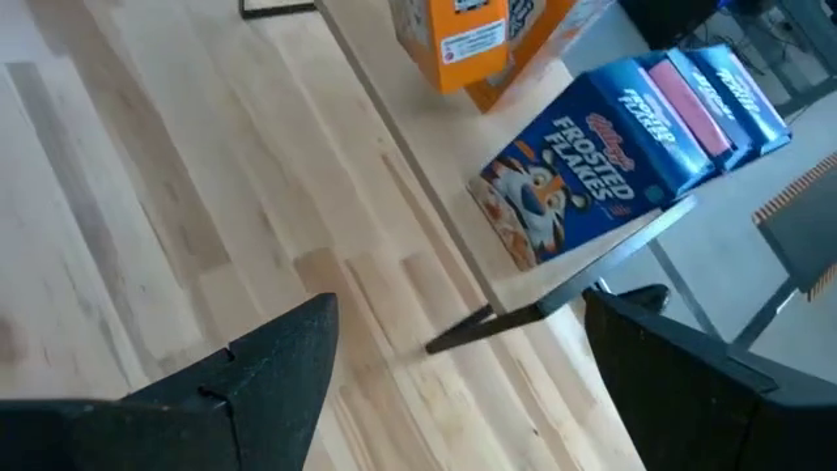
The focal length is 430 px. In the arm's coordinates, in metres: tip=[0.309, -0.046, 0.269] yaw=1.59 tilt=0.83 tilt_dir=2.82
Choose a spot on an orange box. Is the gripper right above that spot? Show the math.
Orange box: pixel (449, 30)
Spot straight below the gripper: (323, 385)
Offset right in the picture ≈ 0.015 m
Offset up in the picture ≈ 0.149 m
Picture right, in the arm's axes = (cos(yaw), sin(yaw)) = (cos(1.59), sin(1.59)) = (-0.019, 1.000)
Picture up, in the arm's axes = (-sin(yaw), cos(yaw)) = (-1.000, -0.019)
Move = offset right * picture right + offset up * picture up = 0.015 * (-0.019, 1.000) + 0.149 * (-1.000, -0.019) = (-0.149, 0.012) m
New position = tip + move = (0.309, -0.046) + (-0.149, 0.012) = (0.160, -0.034) m
Distance to move = sqrt((-0.149)^2 + 0.012^2) = 0.149 m
Lined up (within 0.02 m)? 0.149 >= 0.02, so no
